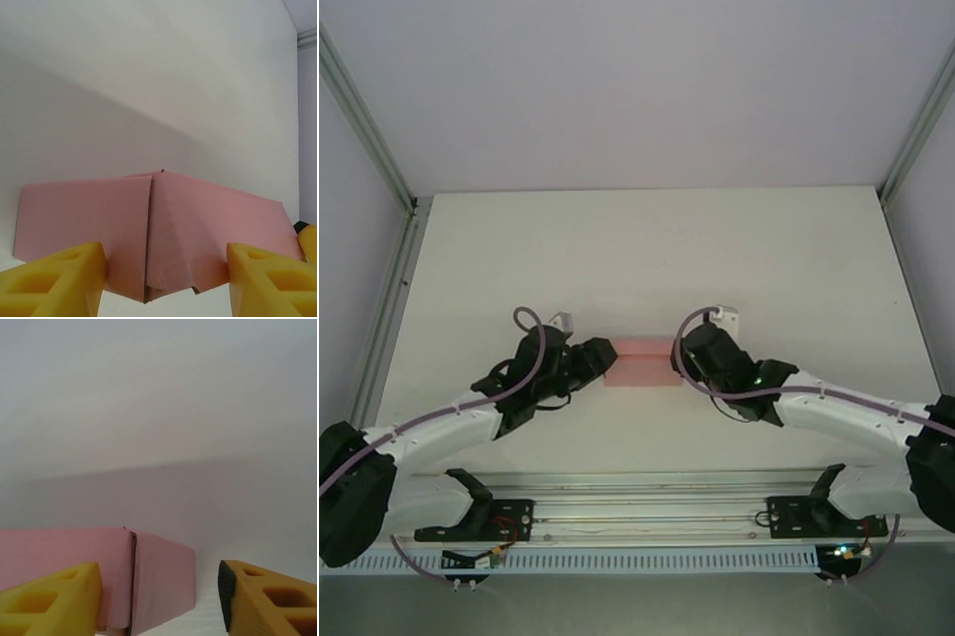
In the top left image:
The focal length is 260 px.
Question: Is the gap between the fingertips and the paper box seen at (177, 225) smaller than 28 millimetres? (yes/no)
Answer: Yes

